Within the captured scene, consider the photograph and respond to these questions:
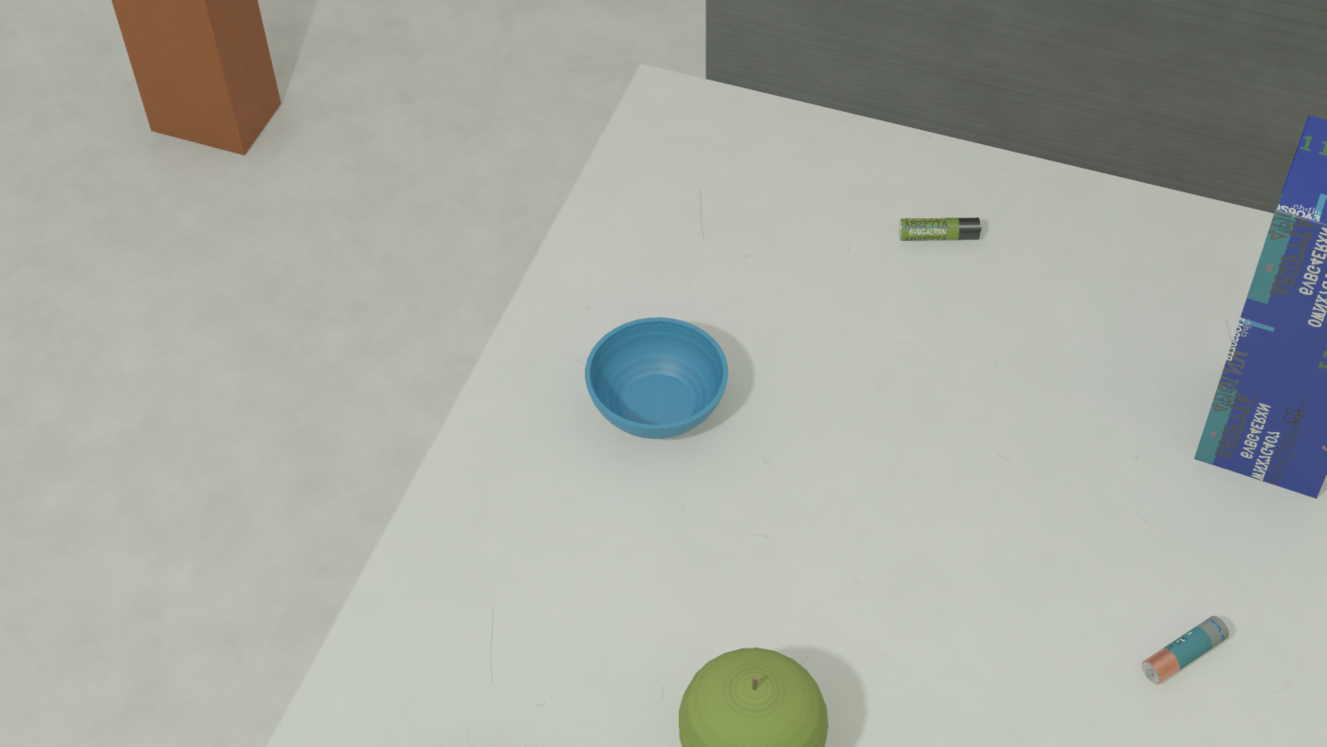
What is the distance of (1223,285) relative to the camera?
3.977 ft

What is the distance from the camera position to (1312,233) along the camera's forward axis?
968 millimetres

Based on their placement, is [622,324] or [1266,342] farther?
[622,324]

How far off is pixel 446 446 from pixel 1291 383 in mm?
476

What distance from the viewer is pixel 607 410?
1117 millimetres

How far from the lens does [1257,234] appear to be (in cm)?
123.9

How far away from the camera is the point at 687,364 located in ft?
3.824

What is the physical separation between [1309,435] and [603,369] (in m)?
0.401

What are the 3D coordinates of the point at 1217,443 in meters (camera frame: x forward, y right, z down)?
(1.110, 0.315, 0.040)

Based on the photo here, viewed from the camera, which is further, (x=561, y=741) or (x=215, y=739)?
(x=215, y=739)

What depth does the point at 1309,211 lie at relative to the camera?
3.169 ft

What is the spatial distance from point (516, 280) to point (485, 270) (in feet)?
0.129

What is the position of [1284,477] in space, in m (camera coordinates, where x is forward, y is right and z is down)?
(1.107, 0.353, 0.059)

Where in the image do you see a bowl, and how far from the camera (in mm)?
(656, 376), 1169 mm

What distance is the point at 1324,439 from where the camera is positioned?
1071 millimetres

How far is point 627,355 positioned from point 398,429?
100.8cm

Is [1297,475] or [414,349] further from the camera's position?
[414,349]

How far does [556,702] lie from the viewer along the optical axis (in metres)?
1.035
